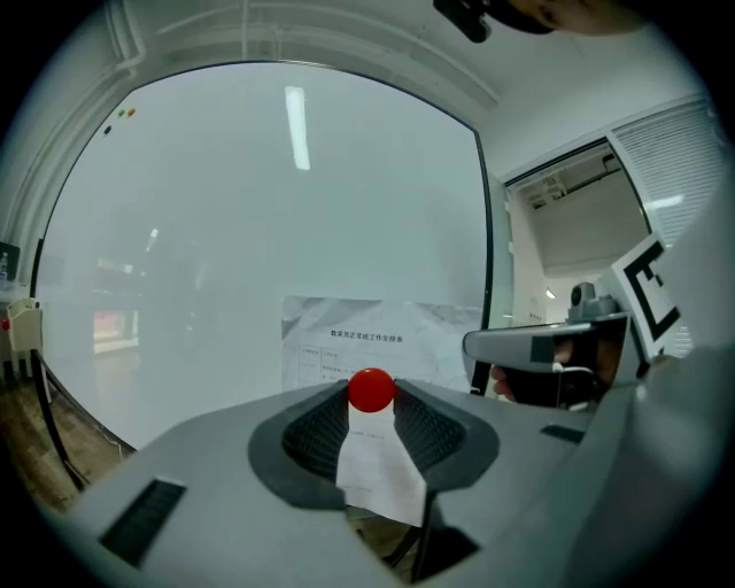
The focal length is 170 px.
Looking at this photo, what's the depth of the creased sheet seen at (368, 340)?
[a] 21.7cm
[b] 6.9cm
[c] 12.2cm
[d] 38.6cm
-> a
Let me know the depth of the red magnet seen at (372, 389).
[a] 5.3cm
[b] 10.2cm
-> b
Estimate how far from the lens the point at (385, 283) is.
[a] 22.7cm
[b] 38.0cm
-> a
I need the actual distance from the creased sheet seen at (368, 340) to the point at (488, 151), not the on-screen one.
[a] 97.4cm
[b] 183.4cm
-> b
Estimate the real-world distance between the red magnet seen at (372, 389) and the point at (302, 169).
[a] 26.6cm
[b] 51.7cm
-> a
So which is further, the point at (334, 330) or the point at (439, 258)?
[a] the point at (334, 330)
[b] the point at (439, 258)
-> b
